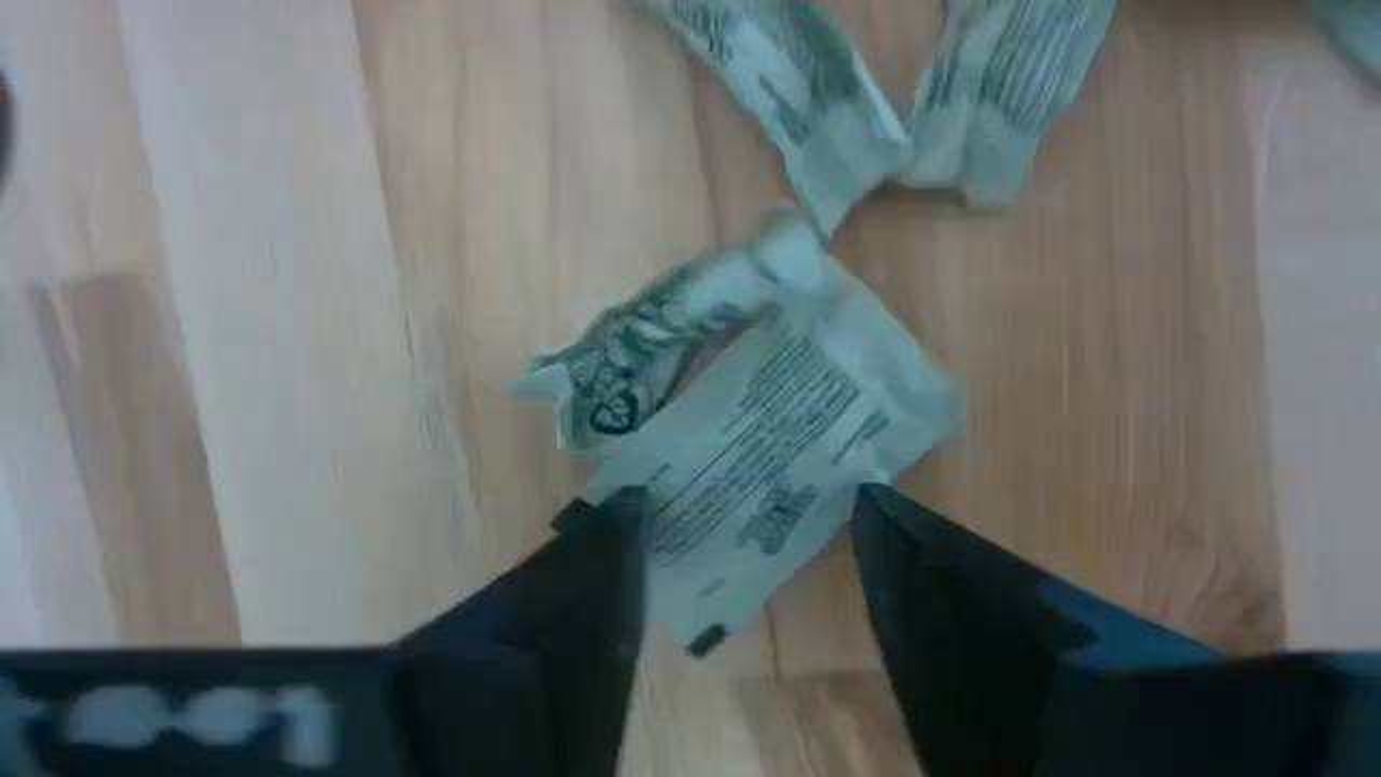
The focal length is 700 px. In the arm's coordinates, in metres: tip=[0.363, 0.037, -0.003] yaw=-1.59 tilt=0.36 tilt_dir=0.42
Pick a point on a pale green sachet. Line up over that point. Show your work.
Pale green sachet: pixel (607, 378)
Spot straight below the gripper: (759, 517)
Offset right in the image ~ -0.022 m
Offset up in the image ~ 0.022 m
Image right, in the arm's axes = (cos(yaw), sin(yaw)) = (cos(-1.59), sin(-1.59)) = (-0.019, -1.000)
Image up, in the arm's axes = (-sin(yaw), cos(yaw)) = (1.000, -0.019)
Move = offset right * image right + offset up * image up = -0.022 * (-0.019, -1.000) + 0.022 * (1.000, -0.019) = (0.022, 0.022) m
Target = tip + move = (0.363, 0.037) + (0.022, 0.022) = (0.385, 0.059) m
Length of the move = sqrt(0.022**2 + 0.022**2) = 0.031 m
Lined up to begin with (within 0.02 m)? 0.031 >= 0.02, so no
